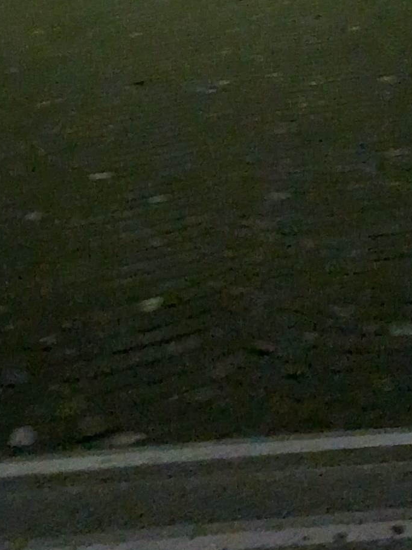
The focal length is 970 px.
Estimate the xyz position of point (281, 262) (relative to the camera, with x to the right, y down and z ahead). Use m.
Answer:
(0.29, -0.05, 3.76)

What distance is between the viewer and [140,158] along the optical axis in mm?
4864

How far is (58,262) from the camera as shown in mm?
3921

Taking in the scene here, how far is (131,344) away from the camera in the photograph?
3.32 metres

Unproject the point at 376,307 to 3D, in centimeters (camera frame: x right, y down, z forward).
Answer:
(59, 11, 342)

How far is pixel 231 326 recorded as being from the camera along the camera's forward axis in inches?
133

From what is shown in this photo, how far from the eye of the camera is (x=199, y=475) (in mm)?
2351

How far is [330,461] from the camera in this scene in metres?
2.41

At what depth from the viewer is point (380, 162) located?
457 cm

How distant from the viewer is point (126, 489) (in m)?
2.27

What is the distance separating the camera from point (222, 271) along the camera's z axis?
3.73 metres
